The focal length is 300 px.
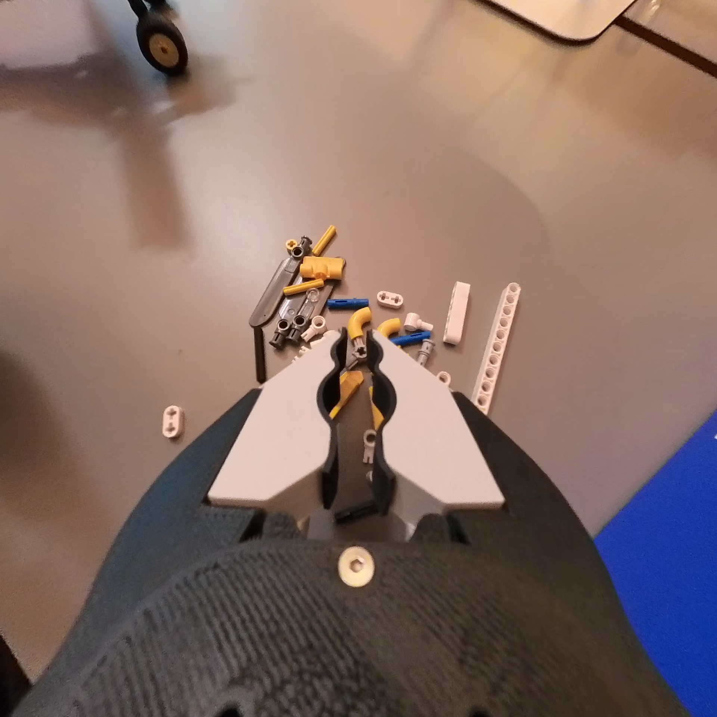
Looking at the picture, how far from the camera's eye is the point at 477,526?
5.9cm

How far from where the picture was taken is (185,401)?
0.516 ft

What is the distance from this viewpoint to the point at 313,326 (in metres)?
0.165

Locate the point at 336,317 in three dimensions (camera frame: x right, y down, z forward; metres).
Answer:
(-0.013, -0.024, 0.175)

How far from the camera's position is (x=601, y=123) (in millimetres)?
230

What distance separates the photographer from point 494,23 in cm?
26.3

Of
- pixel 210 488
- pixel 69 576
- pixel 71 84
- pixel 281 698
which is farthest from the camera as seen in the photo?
pixel 71 84

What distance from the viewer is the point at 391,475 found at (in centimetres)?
7.0

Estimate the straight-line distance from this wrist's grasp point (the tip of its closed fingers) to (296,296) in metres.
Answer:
0.047

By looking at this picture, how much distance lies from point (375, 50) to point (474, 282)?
222 millimetres

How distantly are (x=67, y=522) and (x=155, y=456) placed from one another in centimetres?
4.4

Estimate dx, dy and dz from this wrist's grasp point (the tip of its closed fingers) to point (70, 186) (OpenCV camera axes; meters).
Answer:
(-0.187, -0.097, 0.043)

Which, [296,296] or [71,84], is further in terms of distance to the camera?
[71,84]

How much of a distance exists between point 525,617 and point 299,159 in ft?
0.822

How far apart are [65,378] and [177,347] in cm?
5.8

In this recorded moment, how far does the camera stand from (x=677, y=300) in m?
0.186

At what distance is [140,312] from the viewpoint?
0.171 meters

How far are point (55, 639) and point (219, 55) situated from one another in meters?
0.375

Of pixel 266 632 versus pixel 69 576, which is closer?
pixel 266 632

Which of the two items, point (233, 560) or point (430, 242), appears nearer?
point (233, 560)

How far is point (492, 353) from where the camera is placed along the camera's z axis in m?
0.164

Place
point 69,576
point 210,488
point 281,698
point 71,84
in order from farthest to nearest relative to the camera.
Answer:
point 71,84
point 69,576
point 210,488
point 281,698

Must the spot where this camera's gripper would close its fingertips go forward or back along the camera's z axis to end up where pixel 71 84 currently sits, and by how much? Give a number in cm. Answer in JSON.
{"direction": "forward", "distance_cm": 7.0}

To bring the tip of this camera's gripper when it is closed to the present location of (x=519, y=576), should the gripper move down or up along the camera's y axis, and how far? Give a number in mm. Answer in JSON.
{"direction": "down", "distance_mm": 50}

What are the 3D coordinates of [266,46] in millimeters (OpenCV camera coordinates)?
(-74, -252, 243)

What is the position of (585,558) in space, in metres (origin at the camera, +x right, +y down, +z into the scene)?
(0.041, 0.036, 0.055)

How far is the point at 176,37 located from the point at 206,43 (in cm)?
4.4
